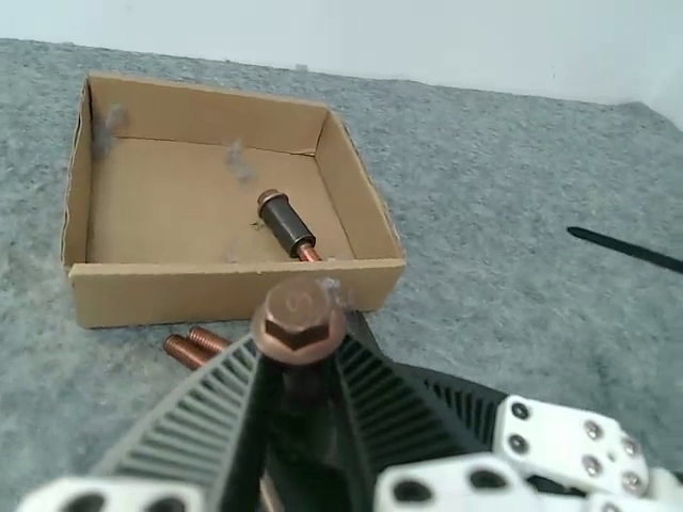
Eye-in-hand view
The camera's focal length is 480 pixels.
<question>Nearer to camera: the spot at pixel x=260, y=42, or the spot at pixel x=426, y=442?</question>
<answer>The spot at pixel x=426, y=442.</answer>
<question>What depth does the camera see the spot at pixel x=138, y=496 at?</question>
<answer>Around 6.8 cm.</answer>
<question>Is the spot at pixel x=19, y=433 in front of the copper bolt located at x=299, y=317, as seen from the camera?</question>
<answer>Nope.</answer>
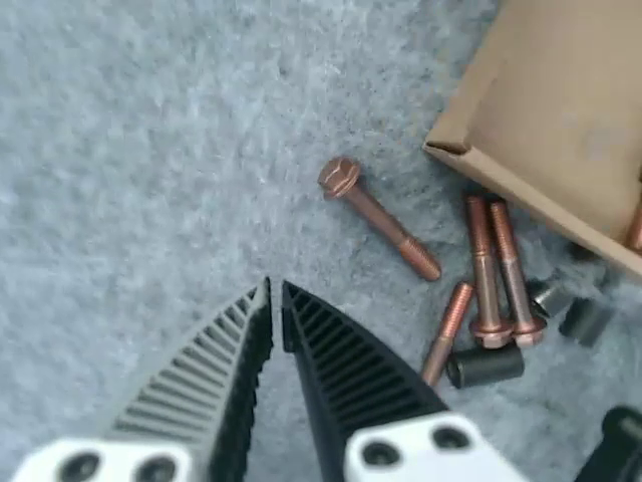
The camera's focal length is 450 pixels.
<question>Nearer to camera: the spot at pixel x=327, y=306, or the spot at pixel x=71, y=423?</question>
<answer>The spot at pixel x=327, y=306.</answer>
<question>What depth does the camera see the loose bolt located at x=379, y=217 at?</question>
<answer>Around 19.0 cm.</answer>
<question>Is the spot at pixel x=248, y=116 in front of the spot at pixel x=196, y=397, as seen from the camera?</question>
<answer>Nope.</answer>
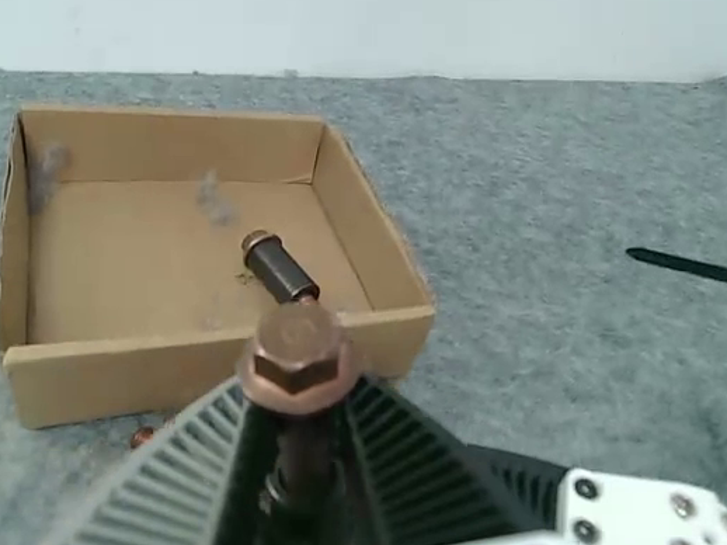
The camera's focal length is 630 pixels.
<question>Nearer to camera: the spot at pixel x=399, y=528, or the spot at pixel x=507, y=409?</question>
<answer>The spot at pixel x=399, y=528.</answer>
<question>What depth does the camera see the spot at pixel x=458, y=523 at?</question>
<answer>Around 8.1 cm.</answer>
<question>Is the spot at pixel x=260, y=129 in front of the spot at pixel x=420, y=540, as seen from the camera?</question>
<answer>Nope.</answer>
